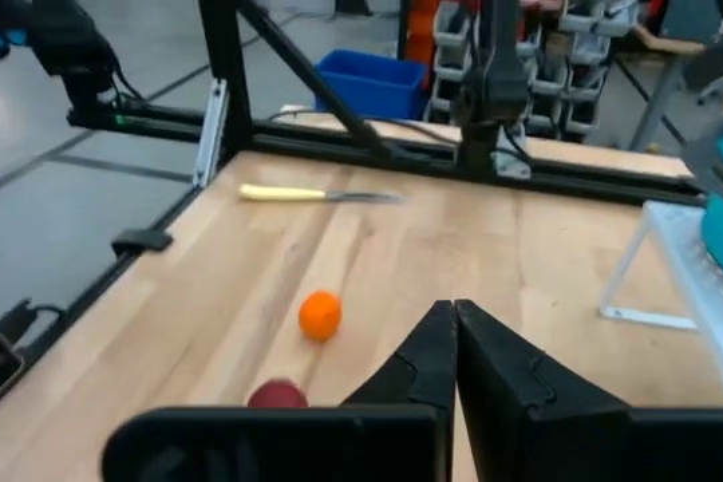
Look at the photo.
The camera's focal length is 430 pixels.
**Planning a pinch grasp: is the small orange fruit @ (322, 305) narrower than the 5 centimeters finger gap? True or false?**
True.

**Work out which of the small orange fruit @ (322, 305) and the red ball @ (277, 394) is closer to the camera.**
The red ball is in front.

